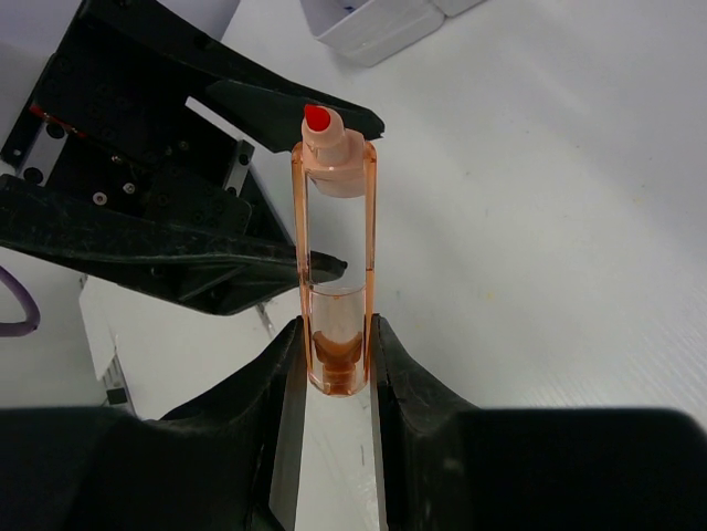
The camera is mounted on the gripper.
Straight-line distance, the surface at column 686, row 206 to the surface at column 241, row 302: 263 mm.
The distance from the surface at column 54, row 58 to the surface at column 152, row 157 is 47 mm.
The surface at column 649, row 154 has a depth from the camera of 271 mm.
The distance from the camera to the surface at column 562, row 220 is 304 mm.
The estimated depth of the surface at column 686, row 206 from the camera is 258 mm.
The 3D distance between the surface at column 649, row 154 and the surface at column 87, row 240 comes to 309 mm.
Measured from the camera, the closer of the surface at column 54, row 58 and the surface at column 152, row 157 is the surface at column 54, row 58.
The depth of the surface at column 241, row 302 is 207 mm.
